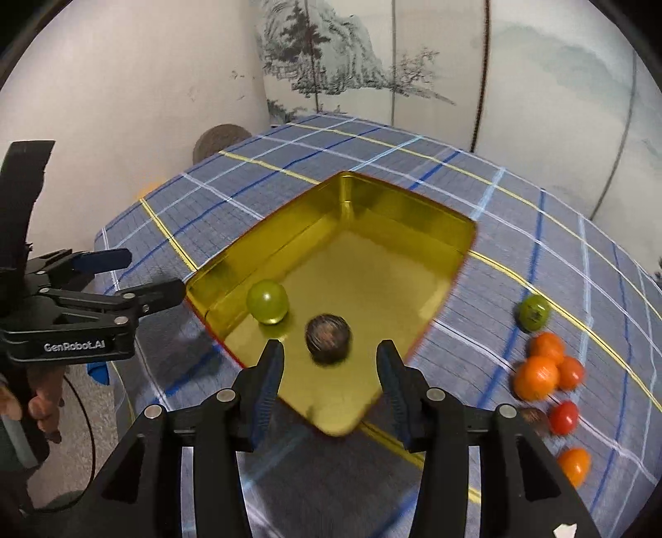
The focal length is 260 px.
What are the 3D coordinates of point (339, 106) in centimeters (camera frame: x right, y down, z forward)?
(5.6, -94.4, 114.9)

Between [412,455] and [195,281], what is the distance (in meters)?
0.22

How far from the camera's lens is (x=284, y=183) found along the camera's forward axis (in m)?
0.38

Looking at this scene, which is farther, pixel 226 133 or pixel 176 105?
pixel 226 133

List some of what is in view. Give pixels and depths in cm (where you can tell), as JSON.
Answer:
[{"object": "green fruit", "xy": [267, 301], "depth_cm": 19.9}, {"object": "dark brown fruit", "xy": [328, 339], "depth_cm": 18.5}, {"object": "gold tin", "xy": [372, 265], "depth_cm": 25.7}, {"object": "red fruit", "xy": [564, 417]}]

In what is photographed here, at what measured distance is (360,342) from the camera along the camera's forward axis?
205 millimetres

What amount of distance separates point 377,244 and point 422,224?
2.32 inches

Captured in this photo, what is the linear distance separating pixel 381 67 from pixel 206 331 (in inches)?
49.13

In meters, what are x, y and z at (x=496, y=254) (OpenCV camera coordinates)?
(0.204, -0.032, 0.259)

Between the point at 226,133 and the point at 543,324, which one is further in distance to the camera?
the point at 226,133

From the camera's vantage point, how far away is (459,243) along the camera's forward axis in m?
0.25

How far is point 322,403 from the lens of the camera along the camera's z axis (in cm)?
17.5

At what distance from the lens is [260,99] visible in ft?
4.72

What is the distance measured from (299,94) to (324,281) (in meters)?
1.52

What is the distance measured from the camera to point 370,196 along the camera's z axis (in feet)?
0.97

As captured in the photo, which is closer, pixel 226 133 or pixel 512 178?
pixel 512 178

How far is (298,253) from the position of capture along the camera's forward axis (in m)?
0.27

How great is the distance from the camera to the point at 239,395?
0.08m
